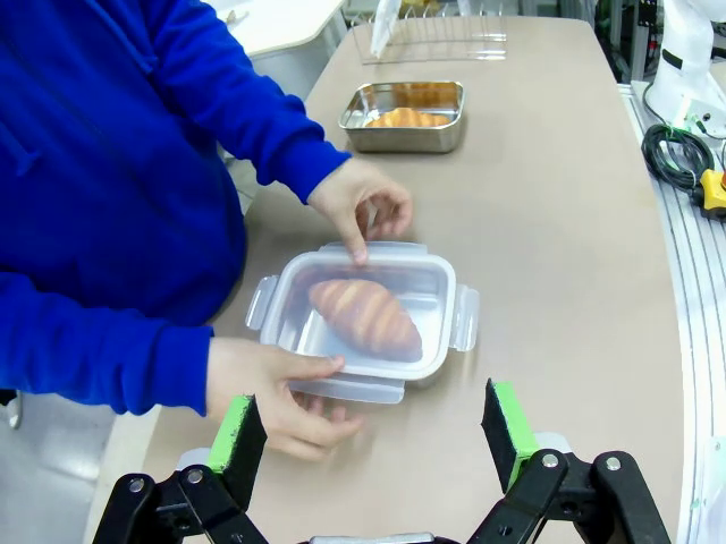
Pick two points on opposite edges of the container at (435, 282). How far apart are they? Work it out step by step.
Physical span ≈ 25.6 cm
Opposite edges: (246, 323), (477, 323)
Span in the image = 477 − 246 = 231 px
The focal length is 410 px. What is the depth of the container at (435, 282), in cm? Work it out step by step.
Distance = focal length × physical span ÷ span in the image = 410 × 25.6 ÷ 231 = 45.4 cm
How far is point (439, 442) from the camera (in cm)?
37.0
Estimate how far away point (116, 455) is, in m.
1.396
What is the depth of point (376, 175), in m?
0.424
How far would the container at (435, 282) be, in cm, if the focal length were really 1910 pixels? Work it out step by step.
Distance = focal length × physical span ÷ span in the image = 1910 × 25.6 ÷ 231 = 211.7 cm
